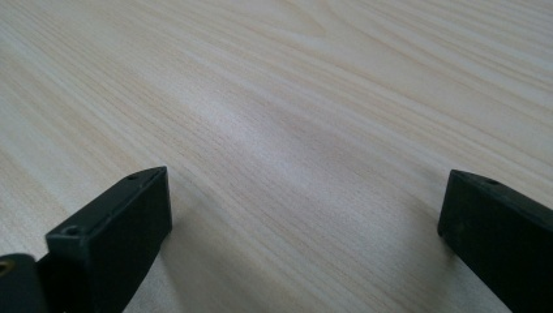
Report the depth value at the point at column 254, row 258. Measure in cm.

9.3 centimetres.

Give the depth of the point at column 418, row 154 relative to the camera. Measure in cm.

11.1 centimetres.

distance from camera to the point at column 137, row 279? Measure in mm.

64 millimetres.

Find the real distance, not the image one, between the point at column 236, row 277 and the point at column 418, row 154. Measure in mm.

81 millimetres.

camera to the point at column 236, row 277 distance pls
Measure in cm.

9.1 centimetres.

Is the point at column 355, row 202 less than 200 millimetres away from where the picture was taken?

Yes.

